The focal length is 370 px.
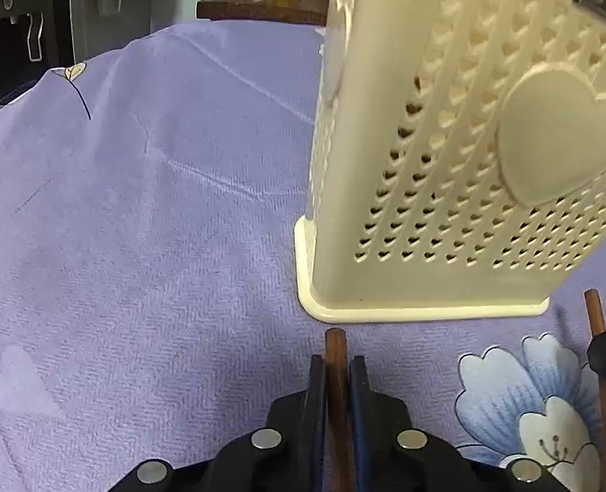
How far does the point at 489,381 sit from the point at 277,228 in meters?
0.120

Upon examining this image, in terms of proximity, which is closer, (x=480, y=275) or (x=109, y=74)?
(x=480, y=275)

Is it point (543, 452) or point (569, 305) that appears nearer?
point (543, 452)

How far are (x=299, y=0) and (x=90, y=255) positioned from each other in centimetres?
68.4

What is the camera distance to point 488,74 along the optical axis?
7.6 cm

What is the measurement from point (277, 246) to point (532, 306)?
0.427 feet

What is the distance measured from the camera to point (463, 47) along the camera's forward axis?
71mm

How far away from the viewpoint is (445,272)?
0.136 metres

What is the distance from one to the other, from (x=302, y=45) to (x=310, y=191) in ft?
0.916

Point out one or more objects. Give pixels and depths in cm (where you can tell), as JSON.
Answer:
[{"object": "cream holder", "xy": [488, 152], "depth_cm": 9.5}, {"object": "brown chopstick", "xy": [342, 484], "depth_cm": 10.0}, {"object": "water dispenser", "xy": [21, 17]}, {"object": "purple cloth", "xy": [93, 243], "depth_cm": 16.1}]

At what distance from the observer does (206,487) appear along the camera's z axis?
61 mm

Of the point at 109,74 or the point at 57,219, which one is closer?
the point at 57,219

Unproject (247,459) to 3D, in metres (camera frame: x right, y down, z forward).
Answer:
(-0.013, 0.046, 0.071)

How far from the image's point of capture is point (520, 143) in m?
0.091

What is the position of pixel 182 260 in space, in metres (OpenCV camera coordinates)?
(-0.054, 0.006, 0.161)

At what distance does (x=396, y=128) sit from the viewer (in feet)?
0.295

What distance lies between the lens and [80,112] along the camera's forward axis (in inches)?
9.55

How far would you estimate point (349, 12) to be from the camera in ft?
0.259
